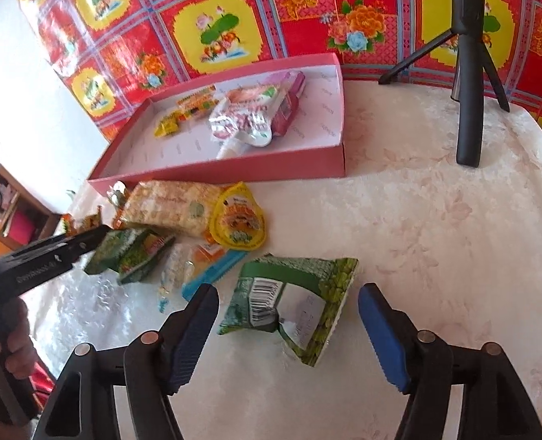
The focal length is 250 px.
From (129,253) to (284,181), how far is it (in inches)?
5.04

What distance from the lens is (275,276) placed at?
11.6 cm

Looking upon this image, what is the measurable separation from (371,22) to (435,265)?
241 mm

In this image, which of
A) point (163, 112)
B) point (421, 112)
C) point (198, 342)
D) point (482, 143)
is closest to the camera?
point (198, 342)

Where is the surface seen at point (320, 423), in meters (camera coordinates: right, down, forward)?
(0.024, 0.107, 0.097)

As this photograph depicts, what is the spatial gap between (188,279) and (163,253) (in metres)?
0.060

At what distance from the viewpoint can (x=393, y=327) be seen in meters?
0.074

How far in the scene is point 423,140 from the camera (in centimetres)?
17.6

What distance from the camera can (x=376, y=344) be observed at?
8.3cm

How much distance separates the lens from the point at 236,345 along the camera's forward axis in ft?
0.437

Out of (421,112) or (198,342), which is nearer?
(198,342)

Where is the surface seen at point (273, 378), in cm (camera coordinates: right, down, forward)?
(0.0, 8.7, 11.8)

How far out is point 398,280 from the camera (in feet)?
0.416

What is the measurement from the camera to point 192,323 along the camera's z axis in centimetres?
8.2

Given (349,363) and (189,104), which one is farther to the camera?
(189,104)

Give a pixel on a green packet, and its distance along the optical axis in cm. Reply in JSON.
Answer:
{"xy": [293, 303], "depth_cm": 10.8}

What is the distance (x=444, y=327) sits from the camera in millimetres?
104

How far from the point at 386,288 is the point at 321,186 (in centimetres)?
8.5
